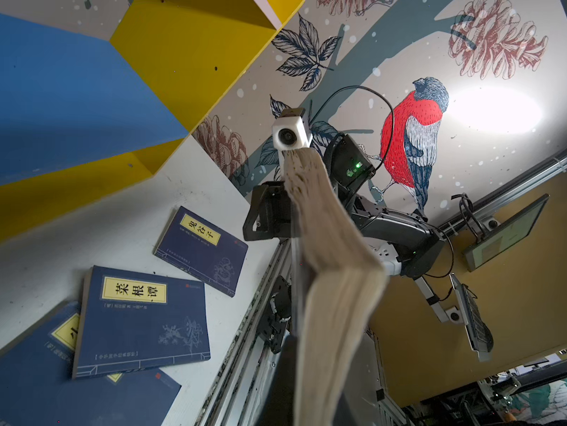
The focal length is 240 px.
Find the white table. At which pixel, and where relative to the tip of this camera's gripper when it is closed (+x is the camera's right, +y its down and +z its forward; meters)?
(38,250), offset (-0.333, -0.002, 0.256)

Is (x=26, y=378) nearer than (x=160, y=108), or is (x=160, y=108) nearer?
(x=26, y=378)

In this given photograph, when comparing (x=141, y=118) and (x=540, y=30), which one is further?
(x=540, y=30)

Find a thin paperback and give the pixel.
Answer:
(329, 265)

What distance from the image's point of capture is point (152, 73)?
1.556 ft

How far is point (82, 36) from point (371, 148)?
26.81 inches

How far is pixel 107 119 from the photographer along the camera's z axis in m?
0.36

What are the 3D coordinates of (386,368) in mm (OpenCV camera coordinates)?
(492, 685, 1106)

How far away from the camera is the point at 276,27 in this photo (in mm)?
391

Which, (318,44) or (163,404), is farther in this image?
(318,44)

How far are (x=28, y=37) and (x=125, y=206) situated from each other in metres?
0.25

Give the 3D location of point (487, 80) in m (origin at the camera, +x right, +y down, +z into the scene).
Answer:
(0.546, -0.329, 0.583)

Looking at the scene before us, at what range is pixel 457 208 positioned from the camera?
28.91 inches

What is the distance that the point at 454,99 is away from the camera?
0.62 metres

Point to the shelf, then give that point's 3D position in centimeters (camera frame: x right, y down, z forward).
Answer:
(192, 55), at (-16.3, -26.8, 44.6)

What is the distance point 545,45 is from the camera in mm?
527

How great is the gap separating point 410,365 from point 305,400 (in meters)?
1.32

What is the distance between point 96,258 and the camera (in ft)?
1.30

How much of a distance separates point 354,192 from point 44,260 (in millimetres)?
443

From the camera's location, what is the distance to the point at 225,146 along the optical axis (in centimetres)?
84.5
